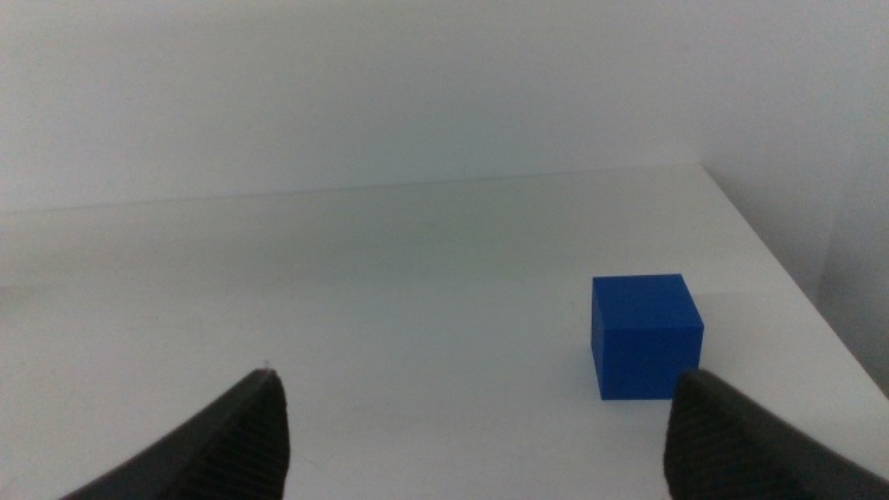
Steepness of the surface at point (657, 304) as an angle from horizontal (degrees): 2
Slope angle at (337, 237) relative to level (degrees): 0
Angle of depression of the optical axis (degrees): 29
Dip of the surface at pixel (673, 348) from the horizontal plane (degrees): 88
